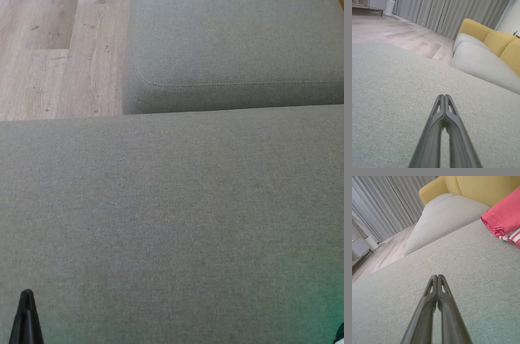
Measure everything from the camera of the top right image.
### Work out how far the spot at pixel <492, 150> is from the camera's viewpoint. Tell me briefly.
In camera coordinates, the spot at pixel <492, 150> has a depth of 18.5 centimeters.

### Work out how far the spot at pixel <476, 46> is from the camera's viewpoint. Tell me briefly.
In camera coordinates, the spot at pixel <476, 46> has a depth of 130.6 centimeters.

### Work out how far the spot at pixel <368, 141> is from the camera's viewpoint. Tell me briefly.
In camera coordinates, the spot at pixel <368, 141> has a depth of 14.6 centimeters.

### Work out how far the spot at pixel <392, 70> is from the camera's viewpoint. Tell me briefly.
In camera coordinates, the spot at pixel <392, 70> has a depth of 28.9 centimeters.

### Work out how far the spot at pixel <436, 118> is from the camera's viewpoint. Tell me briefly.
In camera coordinates, the spot at pixel <436, 118> has a depth of 7.4 centimeters.

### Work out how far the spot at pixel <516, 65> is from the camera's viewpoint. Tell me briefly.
In camera coordinates, the spot at pixel <516, 65> has a depth of 108.8 centimeters.

